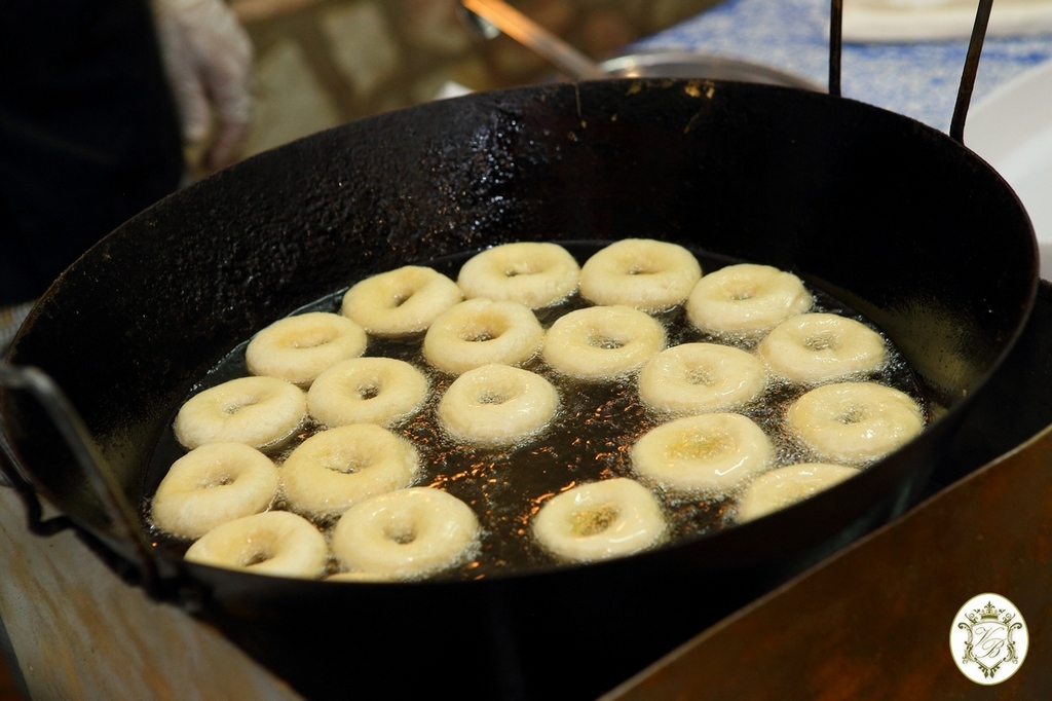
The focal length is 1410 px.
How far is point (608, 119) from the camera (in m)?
0.994
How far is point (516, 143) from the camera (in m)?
1.006
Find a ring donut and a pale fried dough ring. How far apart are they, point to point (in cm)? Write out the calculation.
Ring donut: at (703, 452), depth ≈ 80.2 cm
Pale fried dough ring: at (405, 535), depth ≈ 76.7 cm
Gap in the image plane ≈ 17.1 cm
Depth gap = 80.2 - 76.7 = 3.5 cm
Distance = √(gap in the image plane² + depth gap²) = √(17.1² + 3.5²) = 17.5 cm
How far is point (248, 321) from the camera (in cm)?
95.6
